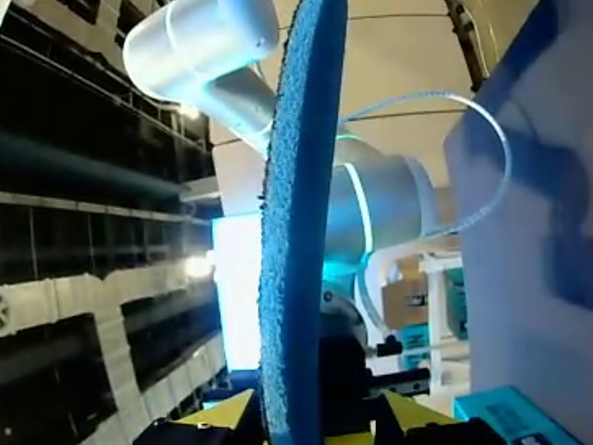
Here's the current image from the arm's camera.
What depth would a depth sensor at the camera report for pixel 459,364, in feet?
Approx. 5.9 ft
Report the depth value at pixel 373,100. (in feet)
Approx. 7.0 ft
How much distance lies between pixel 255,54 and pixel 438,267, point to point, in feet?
Approx. 5.3 ft
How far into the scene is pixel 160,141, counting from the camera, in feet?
Approx. 22.2 ft
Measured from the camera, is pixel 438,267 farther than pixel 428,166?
No
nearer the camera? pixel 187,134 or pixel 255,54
Pixel 255,54
